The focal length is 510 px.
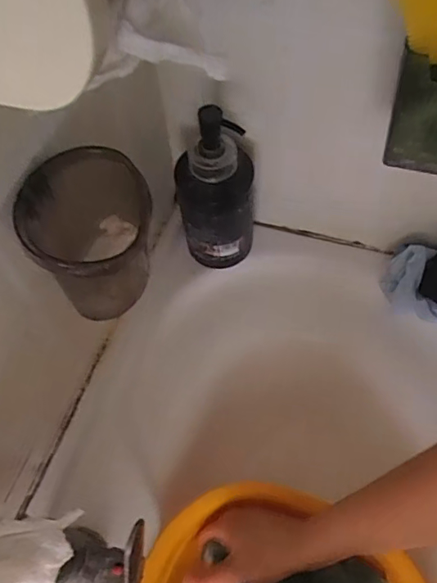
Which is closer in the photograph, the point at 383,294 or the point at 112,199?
the point at 112,199

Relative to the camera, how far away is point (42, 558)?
29.1 cm

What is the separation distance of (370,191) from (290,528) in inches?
14.15

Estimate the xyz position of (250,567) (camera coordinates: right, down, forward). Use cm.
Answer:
(2.7, 22.9, 40.3)

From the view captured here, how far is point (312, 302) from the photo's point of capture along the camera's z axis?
0.587 m

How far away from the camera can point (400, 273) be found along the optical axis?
55.0 centimetres

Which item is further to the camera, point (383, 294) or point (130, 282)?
point (383, 294)

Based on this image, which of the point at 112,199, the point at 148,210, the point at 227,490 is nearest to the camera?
the point at 148,210

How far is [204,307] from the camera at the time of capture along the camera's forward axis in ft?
1.981

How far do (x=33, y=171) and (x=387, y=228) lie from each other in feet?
1.284

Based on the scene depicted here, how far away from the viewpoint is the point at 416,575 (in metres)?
0.472

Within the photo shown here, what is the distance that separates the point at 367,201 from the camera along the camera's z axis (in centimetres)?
56.8

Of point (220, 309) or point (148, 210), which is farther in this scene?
point (220, 309)

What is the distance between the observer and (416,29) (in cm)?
32.7

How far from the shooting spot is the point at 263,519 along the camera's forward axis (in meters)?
0.427

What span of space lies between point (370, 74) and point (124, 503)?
44.6 centimetres

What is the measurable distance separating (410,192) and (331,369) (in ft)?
0.697

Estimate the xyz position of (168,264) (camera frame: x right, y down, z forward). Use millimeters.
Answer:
(-58, -32, 610)

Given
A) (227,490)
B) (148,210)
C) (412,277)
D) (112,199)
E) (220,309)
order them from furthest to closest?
(220,309) > (412,277) > (227,490) > (112,199) > (148,210)

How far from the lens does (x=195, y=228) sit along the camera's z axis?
54.4 centimetres

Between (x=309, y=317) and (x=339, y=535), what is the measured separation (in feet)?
0.861

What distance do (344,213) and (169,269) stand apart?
0.215m

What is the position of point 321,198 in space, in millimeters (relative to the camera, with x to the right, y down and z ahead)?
(118, -106, 587)
